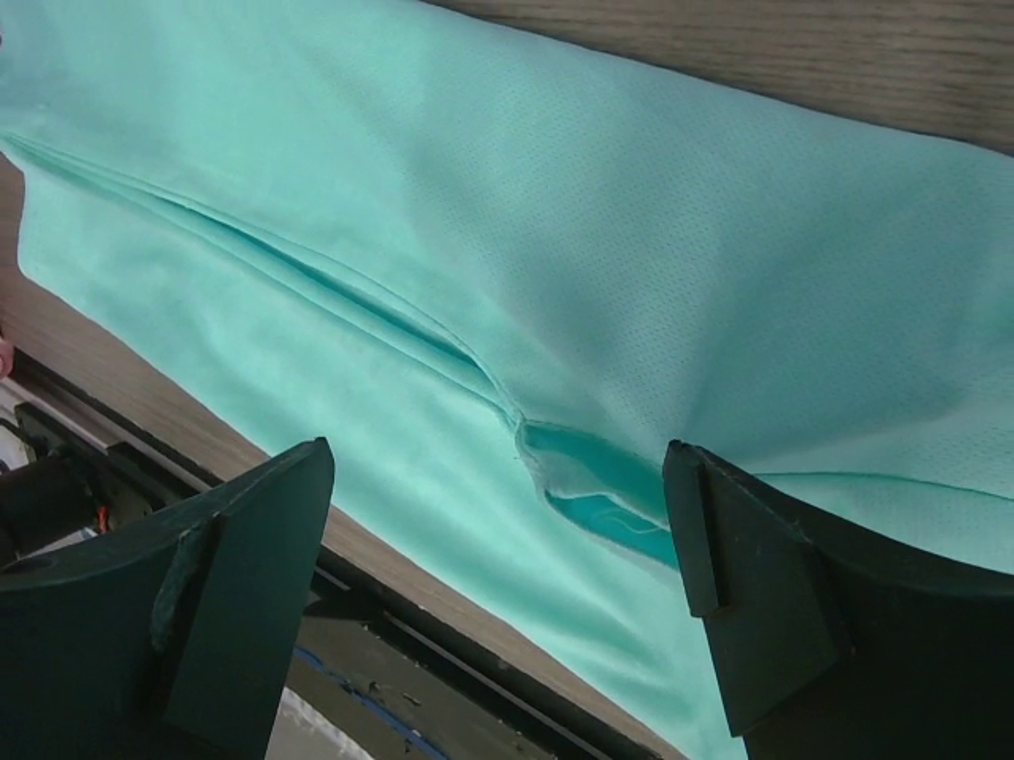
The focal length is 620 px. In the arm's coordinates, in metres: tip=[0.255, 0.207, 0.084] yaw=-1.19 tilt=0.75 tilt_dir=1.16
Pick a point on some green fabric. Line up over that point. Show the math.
Green fabric: pixel (504, 260)
Going straight down, the gripper lands at: (610, 376)
Error right in the picture ≈ -0.042 m
Error up in the picture ≈ 0.033 m
Picture right, in the arm's axes = (cos(yaw), sin(yaw)) = (cos(-1.19), sin(-1.19)) = (0.372, -0.928)
Picture up, in the arm's axes = (-sin(yaw), cos(yaw)) = (0.928, 0.372)
Move = error right × picture right + error up × picture up = -0.042 × (0.372, -0.928) + 0.033 × (0.928, 0.372) = (0.015, 0.051) m
Target = tip + move = (0.255, 0.207) + (0.015, 0.051) = (0.270, 0.258) m
Length of the move = √(0.015² + 0.051²) = 0.053 m
Lined up to begin with (within 0.02 m)? 0.053 ≥ 0.02, so no
